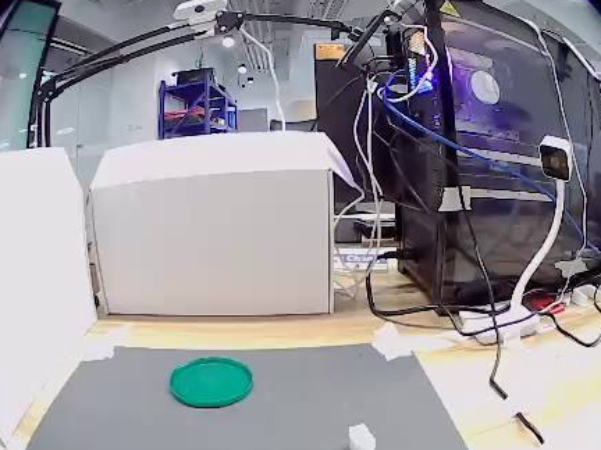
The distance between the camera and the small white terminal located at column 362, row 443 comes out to 24 centimeters.
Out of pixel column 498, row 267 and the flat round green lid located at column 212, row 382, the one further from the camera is pixel column 498, row 267.
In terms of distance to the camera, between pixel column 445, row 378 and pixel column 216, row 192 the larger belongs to pixel column 216, row 192.
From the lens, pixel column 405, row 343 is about 42 centimeters away.
